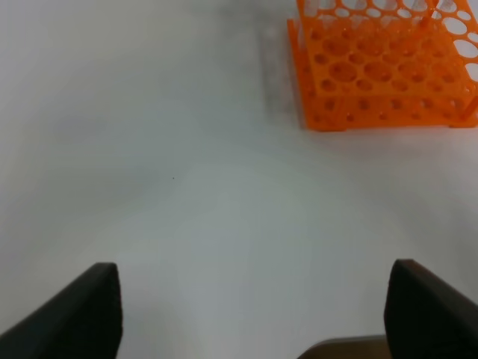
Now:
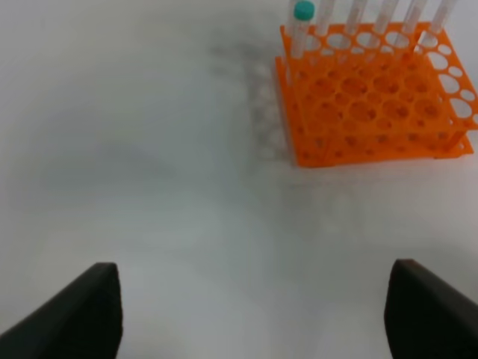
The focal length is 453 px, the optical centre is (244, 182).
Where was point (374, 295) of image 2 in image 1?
[384, 261]
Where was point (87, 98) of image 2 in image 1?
[91, 54]
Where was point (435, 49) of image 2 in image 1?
[454, 15]
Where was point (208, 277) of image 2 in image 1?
[210, 236]
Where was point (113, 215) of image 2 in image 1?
[114, 170]
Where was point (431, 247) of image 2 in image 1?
[444, 215]
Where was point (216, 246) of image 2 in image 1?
[220, 205]
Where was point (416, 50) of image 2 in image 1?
[434, 15]
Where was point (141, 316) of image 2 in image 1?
[140, 271]
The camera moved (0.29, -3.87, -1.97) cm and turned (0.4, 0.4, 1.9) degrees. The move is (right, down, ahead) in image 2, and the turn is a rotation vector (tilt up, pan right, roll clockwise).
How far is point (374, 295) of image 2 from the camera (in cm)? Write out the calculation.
In image 1: (384, 261)
Lens distortion: small
Without the rotation = (384, 261) rotated by (-0.4, -0.4, -1.9) degrees = (383, 259)
Disparity in y = 259 - 295 = -36 px
Pixels from centre = 259 - 182 = 77 px
Depth = (focal length * move down - pixels from centre * move ahead) / disparity = (453 * (-3.87) - 77 * (-1.97)) / (-36) = (-1753.11 - (-151.69)) / (-36) = -1601.42 / (-36) = 44.5 cm
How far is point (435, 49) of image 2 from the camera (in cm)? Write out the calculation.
In image 1: (454, 15)
Lens distortion: small
Without the rotation = (454, 15) rotated by (-0.4, -0.4, -1.9) degrees = (444, 12)
Disparity in y = 12 - 49 = -37 px
Pixels from centre = 12 - 182 = -170 px
Depth = (focal length * move down - pixels from centre * move ahead) / disparity = (453 * (-3.87) - (-170) * (-1.97)) / (-37) = (-1753.11 - 334.9) / (-37) = -2088.01 / (-37) = 56.4 cm
